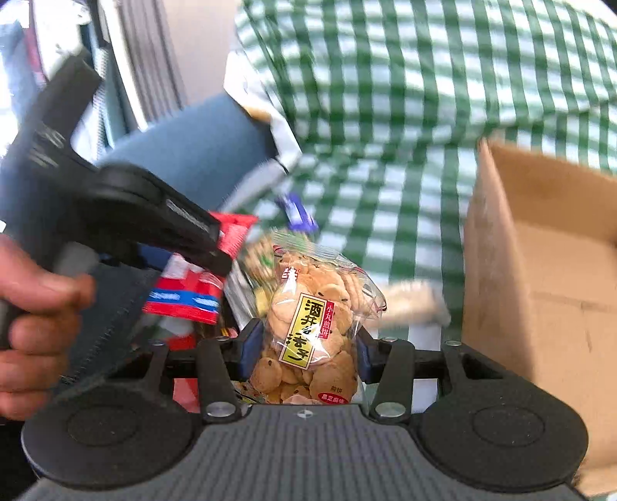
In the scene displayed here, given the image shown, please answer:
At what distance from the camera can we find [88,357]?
0.227m

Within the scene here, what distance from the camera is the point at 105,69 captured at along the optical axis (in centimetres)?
48.1

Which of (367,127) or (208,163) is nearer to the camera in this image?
(208,163)

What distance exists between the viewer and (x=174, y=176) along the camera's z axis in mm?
324

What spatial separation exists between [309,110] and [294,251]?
46.4cm

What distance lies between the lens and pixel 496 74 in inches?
14.20

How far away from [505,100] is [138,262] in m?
0.596

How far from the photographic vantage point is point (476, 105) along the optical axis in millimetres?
393

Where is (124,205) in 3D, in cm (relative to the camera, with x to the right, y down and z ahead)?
(-8.4, -2.5, 11.4)

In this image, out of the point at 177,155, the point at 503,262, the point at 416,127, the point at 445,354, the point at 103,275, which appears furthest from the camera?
the point at 416,127

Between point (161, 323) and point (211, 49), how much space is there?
835 mm

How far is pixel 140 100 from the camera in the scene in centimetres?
60.3

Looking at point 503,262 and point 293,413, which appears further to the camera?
point 503,262

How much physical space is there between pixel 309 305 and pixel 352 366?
3.4cm

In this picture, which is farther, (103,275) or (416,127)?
(416,127)

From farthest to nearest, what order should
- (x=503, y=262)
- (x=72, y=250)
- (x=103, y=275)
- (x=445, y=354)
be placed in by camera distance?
(x=103, y=275) > (x=503, y=262) > (x=72, y=250) > (x=445, y=354)

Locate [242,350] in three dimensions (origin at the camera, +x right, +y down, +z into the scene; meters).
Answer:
(-0.023, 0.033, 0.098)

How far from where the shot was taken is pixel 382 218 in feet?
1.280

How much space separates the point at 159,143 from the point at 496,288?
39.4cm

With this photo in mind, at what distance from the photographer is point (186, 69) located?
754 millimetres

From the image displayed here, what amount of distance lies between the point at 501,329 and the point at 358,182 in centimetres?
35.4

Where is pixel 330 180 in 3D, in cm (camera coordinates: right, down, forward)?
(4.0, -12.8, 46.2)

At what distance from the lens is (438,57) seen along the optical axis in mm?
388
